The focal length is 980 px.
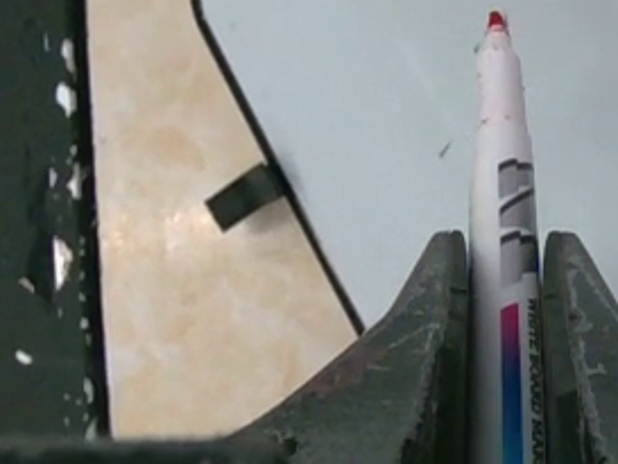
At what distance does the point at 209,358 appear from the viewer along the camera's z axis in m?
0.383

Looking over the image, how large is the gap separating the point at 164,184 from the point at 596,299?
0.966 ft

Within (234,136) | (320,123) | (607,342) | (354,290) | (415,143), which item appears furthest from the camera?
(234,136)

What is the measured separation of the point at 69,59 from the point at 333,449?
34.5 cm

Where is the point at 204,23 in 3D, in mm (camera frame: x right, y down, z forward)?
(-34, -71, 345)

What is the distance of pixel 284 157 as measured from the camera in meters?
0.345

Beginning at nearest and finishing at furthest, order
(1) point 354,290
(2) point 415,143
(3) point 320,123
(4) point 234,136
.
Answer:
(2) point 415,143 < (3) point 320,123 < (1) point 354,290 < (4) point 234,136

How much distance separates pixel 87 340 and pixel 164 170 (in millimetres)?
67

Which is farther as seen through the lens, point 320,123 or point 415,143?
point 320,123

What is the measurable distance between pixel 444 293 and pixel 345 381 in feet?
0.079

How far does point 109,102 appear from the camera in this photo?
39.2 cm

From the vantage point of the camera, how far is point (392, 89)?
28.4 cm

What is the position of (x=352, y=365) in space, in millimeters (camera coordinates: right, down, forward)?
(4, 12, 95)

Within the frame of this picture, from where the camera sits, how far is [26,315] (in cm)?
39.4

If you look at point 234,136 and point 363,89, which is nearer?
point 363,89

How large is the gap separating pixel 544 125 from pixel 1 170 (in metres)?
0.228

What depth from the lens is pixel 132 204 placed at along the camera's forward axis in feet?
1.278

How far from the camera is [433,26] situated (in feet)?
0.853

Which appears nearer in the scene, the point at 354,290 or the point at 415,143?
the point at 415,143

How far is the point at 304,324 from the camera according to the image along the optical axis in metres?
0.377

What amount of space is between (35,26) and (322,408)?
342 millimetres

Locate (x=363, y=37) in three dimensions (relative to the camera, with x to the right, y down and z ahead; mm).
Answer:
(16, -56, 284)

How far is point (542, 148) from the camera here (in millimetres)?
250
